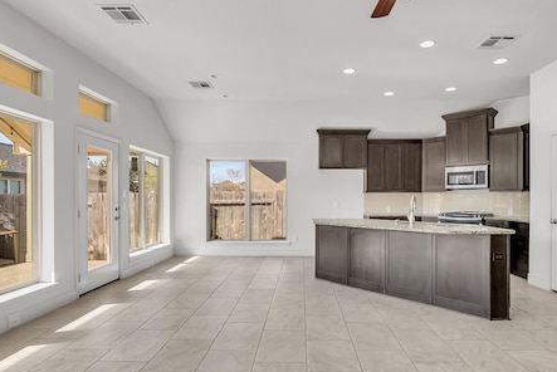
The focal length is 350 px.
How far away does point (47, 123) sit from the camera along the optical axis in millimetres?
4151

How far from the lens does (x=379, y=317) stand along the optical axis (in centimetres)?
362

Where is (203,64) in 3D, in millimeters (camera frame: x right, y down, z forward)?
(-993, -1612, 4904)

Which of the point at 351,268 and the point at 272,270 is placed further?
the point at 272,270

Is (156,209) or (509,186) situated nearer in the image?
(509,186)

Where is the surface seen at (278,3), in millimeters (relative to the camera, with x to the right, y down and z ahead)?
(12, -1647, 3304)

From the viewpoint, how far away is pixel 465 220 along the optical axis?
6102 millimetres

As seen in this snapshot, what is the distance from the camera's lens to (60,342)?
313 centimetres

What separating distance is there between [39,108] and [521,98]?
6928mm

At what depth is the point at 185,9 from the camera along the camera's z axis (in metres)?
3.48

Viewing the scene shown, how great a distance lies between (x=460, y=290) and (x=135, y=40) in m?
4.62

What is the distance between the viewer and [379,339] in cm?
303

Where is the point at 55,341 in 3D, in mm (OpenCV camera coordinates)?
(-1949, 1375, 3156)

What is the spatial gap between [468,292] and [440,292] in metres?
0.31

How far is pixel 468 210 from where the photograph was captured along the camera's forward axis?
665 centimetres

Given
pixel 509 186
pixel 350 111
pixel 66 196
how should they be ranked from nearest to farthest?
1. pixel 66 196
2. pixel 509 186
3. pixel 350 111

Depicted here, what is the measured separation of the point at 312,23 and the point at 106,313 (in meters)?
3.77

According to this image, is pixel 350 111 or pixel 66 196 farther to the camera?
pixel 350 111

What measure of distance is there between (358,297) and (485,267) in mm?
1535

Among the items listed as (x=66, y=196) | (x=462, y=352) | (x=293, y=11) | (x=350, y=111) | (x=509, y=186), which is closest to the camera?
(x=462, y=352)

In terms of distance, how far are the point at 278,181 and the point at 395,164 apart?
8.47ft

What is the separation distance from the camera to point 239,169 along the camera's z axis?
8.04 meters

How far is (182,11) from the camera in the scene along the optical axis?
3.53 metres
